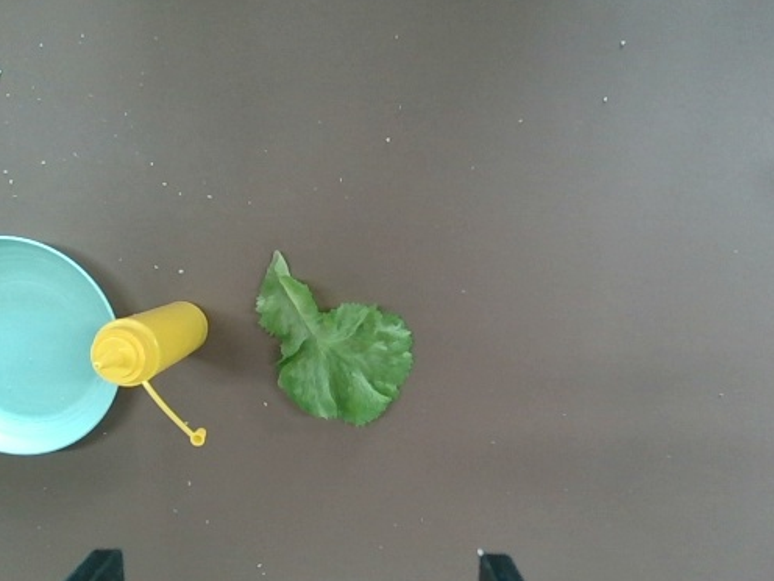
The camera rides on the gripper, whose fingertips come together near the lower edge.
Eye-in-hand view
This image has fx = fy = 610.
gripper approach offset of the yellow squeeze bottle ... 25 centimetres
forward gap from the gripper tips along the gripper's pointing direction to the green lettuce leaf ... 38 centimetres
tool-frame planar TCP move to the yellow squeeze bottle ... left by 13 centimetres, up by 3 centimetres
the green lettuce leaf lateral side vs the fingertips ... right
